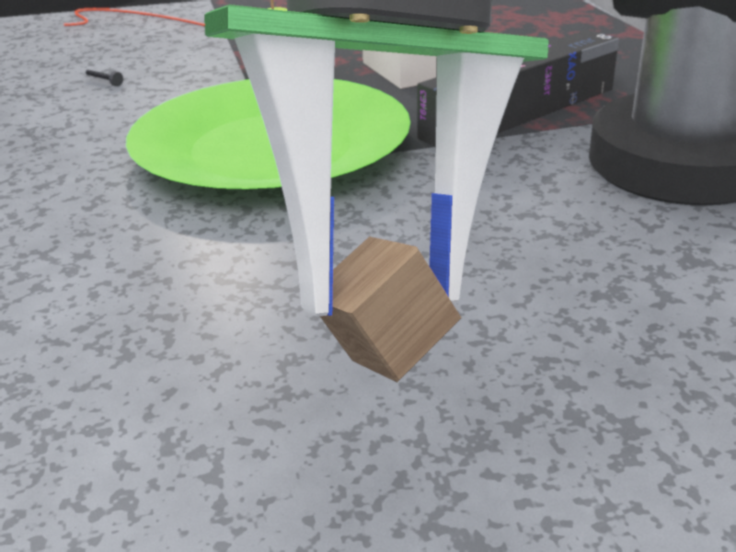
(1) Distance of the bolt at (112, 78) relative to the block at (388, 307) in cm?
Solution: 65.0 centimetres
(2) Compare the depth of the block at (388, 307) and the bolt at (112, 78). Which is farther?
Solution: the bolt
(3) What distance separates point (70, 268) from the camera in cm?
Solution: 52.5 centimetres
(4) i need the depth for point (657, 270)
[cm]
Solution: 49.9 centimetres
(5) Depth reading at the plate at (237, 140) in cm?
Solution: 67.3 centimetres
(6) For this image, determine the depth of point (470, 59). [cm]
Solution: 23.6 centimetres
